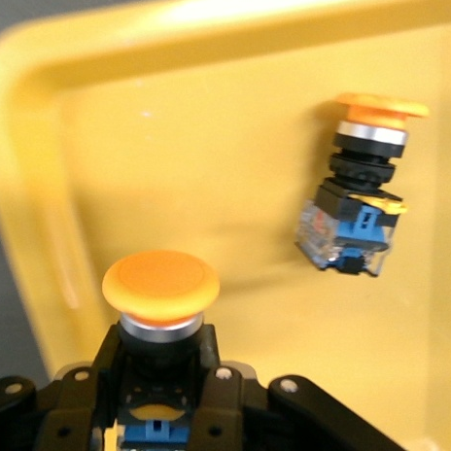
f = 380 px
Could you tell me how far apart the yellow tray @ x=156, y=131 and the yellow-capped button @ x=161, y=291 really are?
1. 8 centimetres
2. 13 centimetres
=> 1
